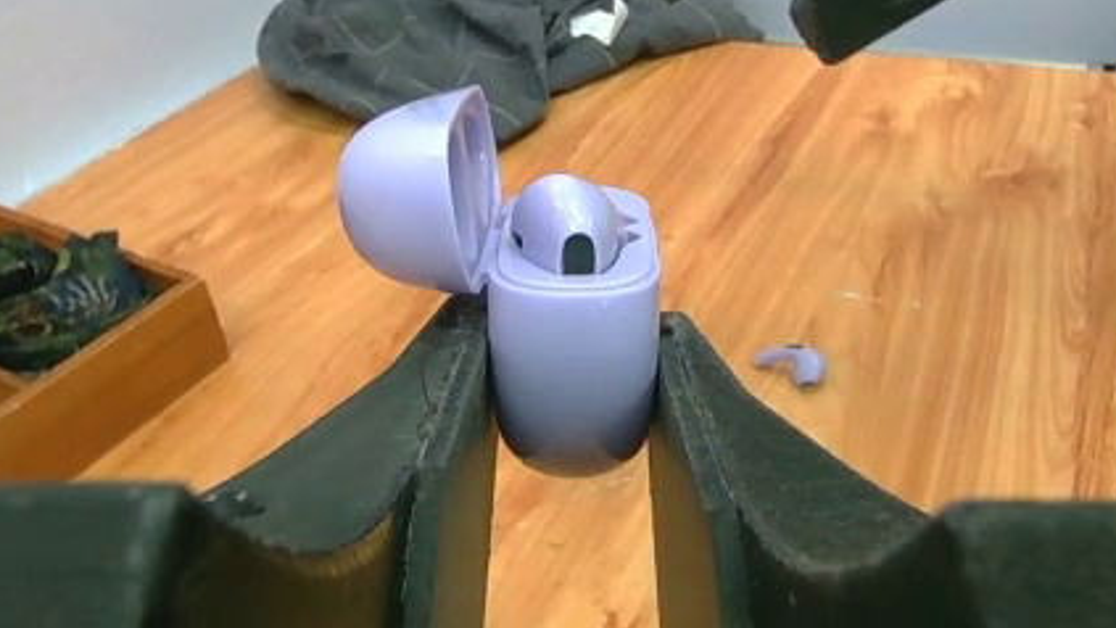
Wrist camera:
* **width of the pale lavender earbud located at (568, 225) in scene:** 1.3 centimeters
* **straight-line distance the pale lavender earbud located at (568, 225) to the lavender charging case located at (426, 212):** 1.6 centimeters
